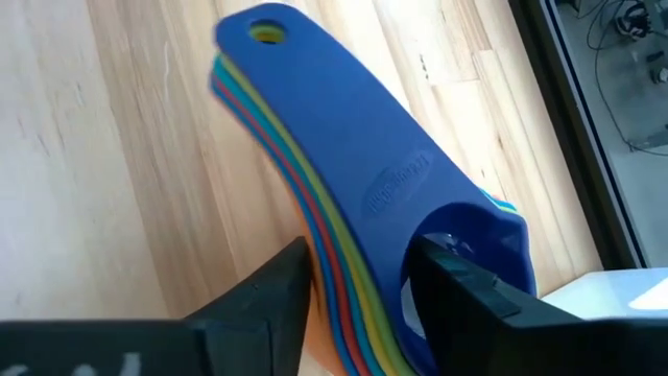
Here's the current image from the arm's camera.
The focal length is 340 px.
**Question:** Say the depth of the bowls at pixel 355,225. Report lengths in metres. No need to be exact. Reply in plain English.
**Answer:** The distance between the lens and the bowls at pixel 355,225 is 0.09 m.

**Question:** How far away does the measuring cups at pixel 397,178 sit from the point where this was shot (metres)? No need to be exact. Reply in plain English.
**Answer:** The photo places the measuring cups at pixel 397,178 at a depth of 0.09 m.

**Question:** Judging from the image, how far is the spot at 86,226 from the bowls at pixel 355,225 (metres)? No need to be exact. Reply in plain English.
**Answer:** The spot at 86,226 and the bowls at pixel 355,225 are 0.10 m apart.

